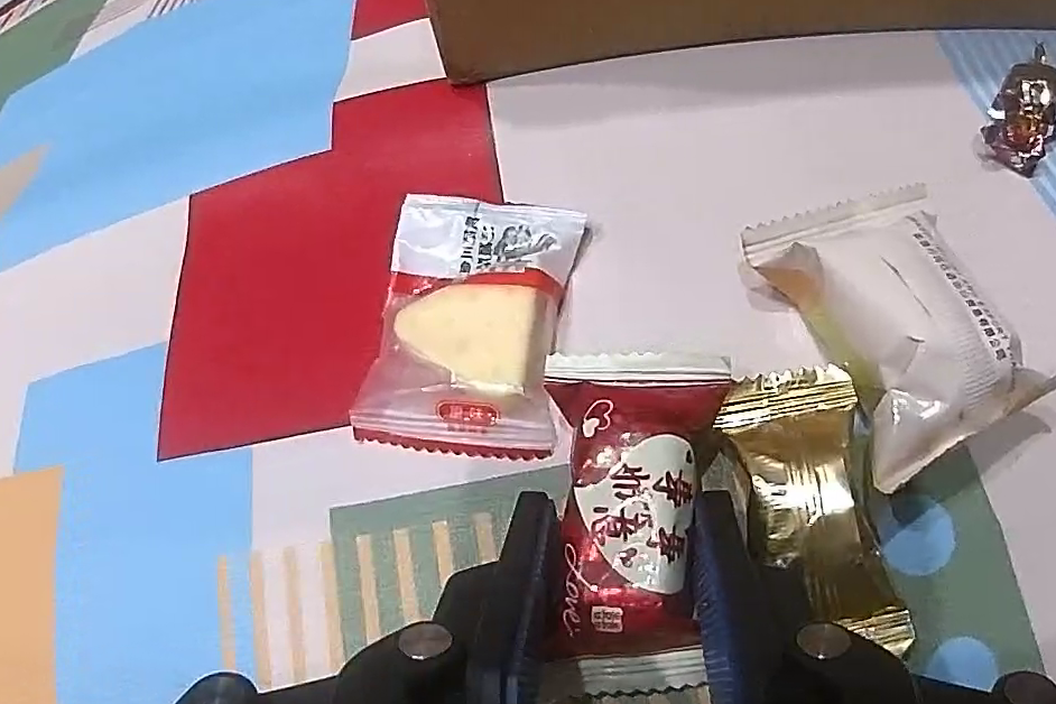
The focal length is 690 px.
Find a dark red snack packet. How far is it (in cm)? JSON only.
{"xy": [639, 413], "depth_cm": 12.0}
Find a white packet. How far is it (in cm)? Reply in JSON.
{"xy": [932, 357], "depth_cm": 11.4}
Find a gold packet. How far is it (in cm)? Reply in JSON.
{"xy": [788, 423], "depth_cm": 12.6}
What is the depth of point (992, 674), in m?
0.108
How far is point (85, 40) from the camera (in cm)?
25.8
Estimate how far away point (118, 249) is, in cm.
17.3
